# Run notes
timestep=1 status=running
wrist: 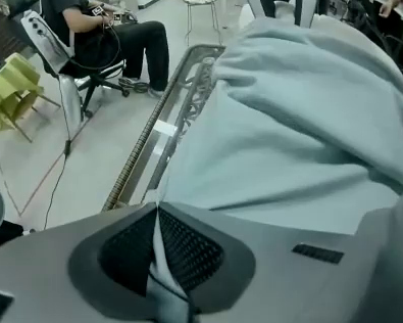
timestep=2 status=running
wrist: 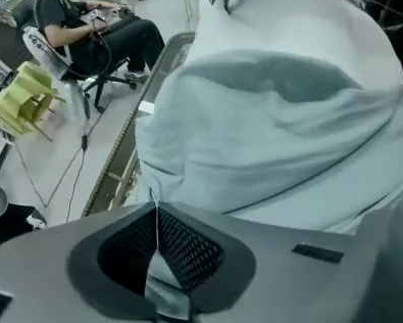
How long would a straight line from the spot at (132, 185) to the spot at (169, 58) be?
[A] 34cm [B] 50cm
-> A
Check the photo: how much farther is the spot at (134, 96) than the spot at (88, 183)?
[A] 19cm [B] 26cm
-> A
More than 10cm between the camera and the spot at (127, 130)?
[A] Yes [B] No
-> A
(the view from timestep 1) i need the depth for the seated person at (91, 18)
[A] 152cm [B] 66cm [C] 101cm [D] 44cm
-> D
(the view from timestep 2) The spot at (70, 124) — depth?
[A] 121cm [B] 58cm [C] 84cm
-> A
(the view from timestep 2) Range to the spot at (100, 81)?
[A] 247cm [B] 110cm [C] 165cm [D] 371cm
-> B
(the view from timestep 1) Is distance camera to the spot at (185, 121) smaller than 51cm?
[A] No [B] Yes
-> B
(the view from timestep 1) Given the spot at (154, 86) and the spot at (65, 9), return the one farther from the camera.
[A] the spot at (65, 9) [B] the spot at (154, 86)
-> B
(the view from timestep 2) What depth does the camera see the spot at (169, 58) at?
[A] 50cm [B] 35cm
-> B
